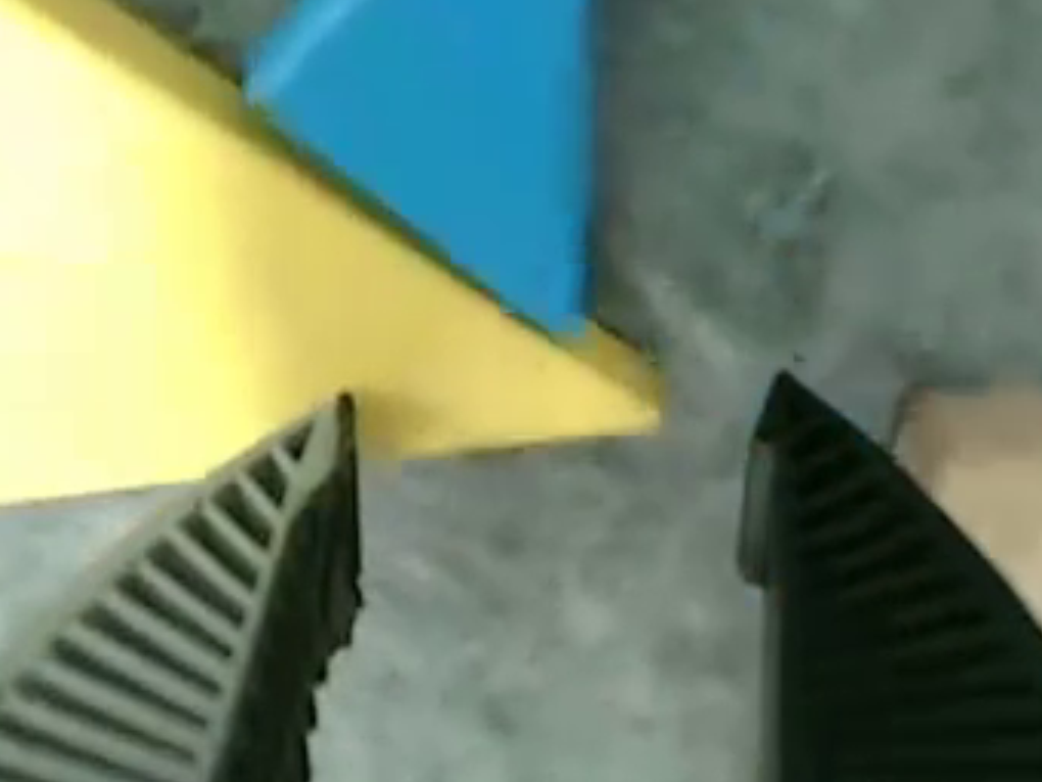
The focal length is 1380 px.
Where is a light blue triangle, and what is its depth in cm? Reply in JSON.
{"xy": [427, 65], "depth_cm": 9.9}
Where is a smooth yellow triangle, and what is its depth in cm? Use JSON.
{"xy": [53, 277], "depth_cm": 11.2}
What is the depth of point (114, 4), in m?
0.10
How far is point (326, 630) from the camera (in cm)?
11.1
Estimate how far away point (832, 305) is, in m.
0.12
